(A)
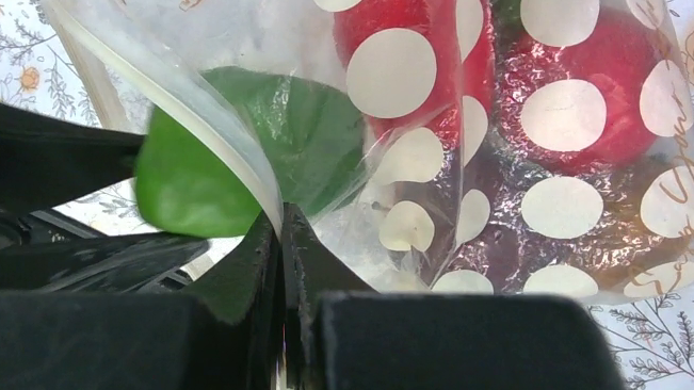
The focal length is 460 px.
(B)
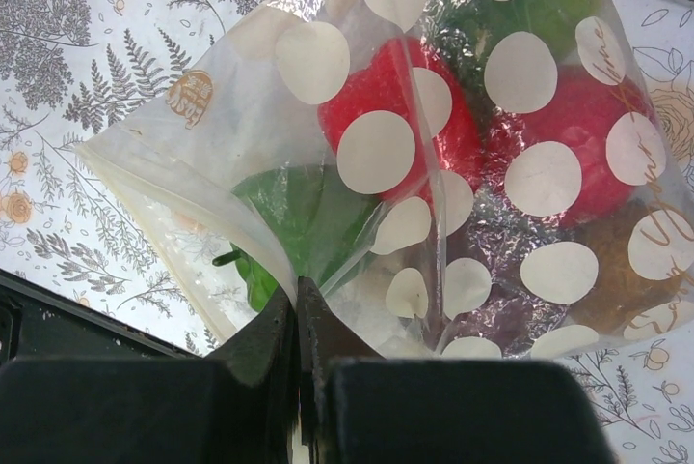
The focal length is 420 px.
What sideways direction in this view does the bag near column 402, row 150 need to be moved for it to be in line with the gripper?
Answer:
left
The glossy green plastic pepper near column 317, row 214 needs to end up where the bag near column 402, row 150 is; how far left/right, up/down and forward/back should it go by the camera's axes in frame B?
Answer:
right by 0.032m / up by 0.024m / back by 0.004m
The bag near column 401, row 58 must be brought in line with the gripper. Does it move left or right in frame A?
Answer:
left
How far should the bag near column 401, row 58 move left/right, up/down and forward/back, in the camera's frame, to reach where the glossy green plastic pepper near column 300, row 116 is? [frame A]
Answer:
left by 0.033m / down by 0.019m / forward by 0.006m
